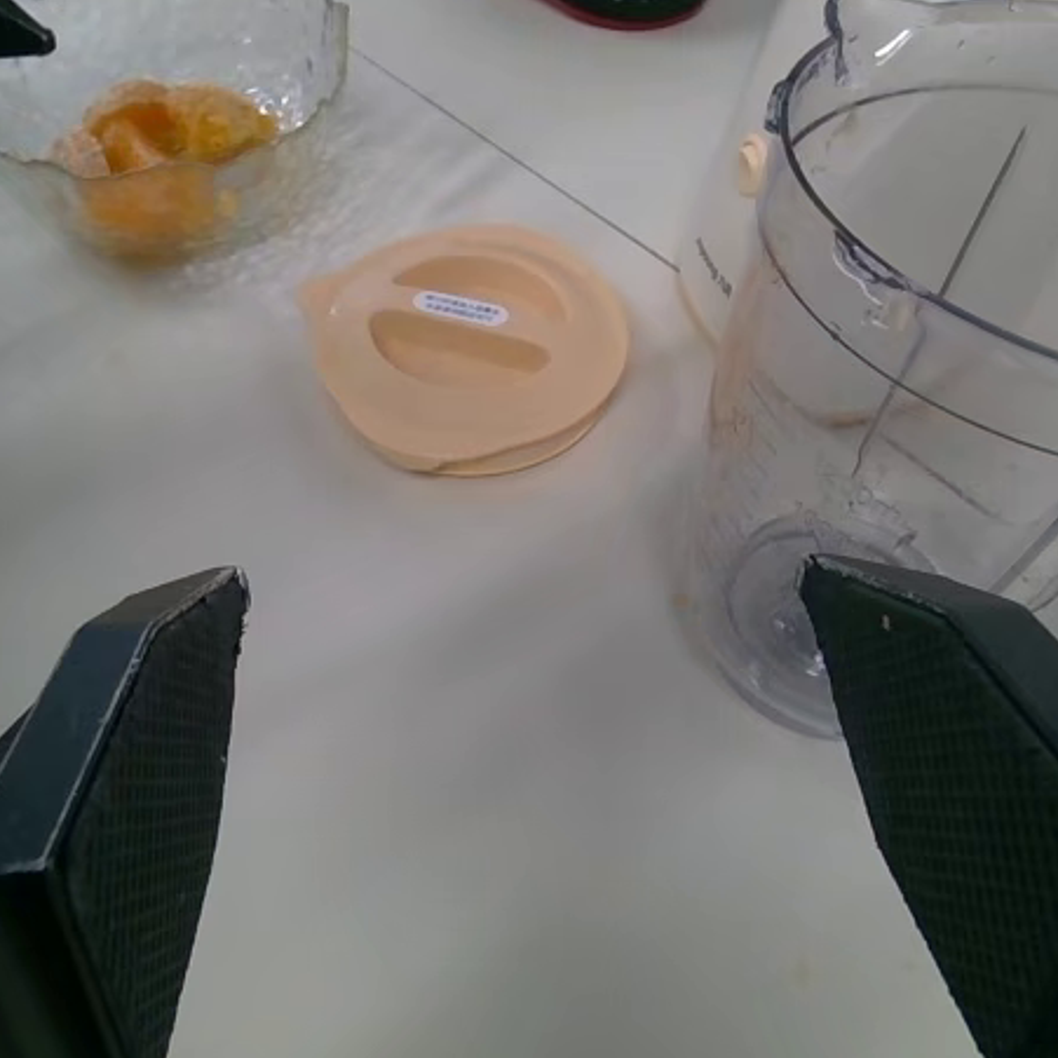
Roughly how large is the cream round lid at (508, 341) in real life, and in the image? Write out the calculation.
Physical size ≈ 12.8 cm
Edge pixels: (329, 391), (625, 310)
Size in pixels = sqrt((625 - 329)^2 + (391 - 310)^2) = 307 px
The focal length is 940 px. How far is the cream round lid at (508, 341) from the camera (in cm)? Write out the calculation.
Depth = focal length * physical size / size in pixels = 940 * 12.8 / 307 = 39.2 cm
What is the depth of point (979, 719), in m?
0.069
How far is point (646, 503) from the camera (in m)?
0.351
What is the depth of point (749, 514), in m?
0.252
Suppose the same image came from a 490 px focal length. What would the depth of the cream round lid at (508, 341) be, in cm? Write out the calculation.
Depth = focal length * physical size / size in pixels = 490 * 12.8 / 307 = 20.4 cm
